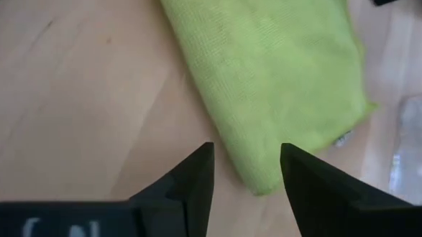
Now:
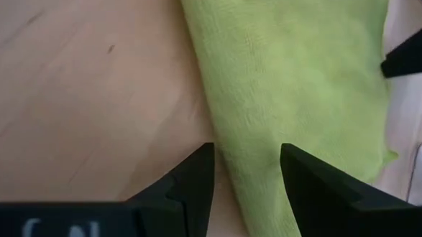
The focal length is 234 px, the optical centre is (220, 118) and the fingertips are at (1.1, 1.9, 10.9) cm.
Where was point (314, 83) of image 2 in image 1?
[288, 54]
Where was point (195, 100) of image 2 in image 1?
[181, 74]
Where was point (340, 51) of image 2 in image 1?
[305, 18]
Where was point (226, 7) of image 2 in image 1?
out of view
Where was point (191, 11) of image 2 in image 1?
[169, 6]
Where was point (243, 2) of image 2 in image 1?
out of view
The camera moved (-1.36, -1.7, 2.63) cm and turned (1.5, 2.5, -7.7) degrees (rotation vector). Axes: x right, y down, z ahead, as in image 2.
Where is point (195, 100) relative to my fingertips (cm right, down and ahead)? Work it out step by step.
Match in image 1: (181, 74)
Lens distortion: small
Corrected for the turn = (181, 74) rotated by (-1.5, -2.5, 7.7) degrees = (177, 74)
Parallax in y = 74 - 100 = -26 px
Pixels from centre = 74 - 118 = -44 px
Depth = (focal length * move down - pixels from centre * move ahead) / parallax = (234 * (-1.7) - (-44) * 2.63) / (-26) = (-397.8 - (-115.72)) / (-26) = -282.08 / (-26) = 10.8 cm
Right of the camera = (x - centre x) * depth / focal length = (195 - 220) * 10.8 / 234 = -1.2 cm
Down from the camera = (y - centre y) * depth / focal length = (100 - 118) * 10.8 / 234 = -0.8 cm
From the fingertips = (right, down, depth) - fingertips = (-1.2, -0.8, 10.8) - (1.1, 1.9, 10.9) = (-2.3, -2.7, -0.1) cm
Is that point where the fingertips would close? no
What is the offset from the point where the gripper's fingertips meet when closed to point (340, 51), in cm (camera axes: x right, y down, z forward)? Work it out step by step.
Match in image 1: (305, 18)
Lens distortion: small
Corrected for the turn = (305, 18) rotated by (-1.5, -2.5, 7.7) degrees = (305, 38)
Parallax in x = 305 - 340 = -35 px
Pixels from centre = 305 - 220 = 85 px
Depth = (focal length * move right - pixels from centre * move ahead) / parallax = (234 * (-1.36) - 85 * 2.63) / (-35) = (-318.24 - 223.55) / (-35) = -541.79 / (-35) = 15.5 cm
Right of the camera = (x - centre x) * depth / focal length = (340 - 220) * 15.5 / 234 = 7.9 cm
Down from the camera = (y - centre y) * depth / focal length = (51 - 118) * 15.5 / 234 = -4.4 cm
From the fingertips = (right, down, depth) - fingertips = (7.9, -4.4, 15.5) - (1.1, 1.9, 10.9) = (6.8, -6.3, 4.6) cm
Is that point where the fingertips would close? no
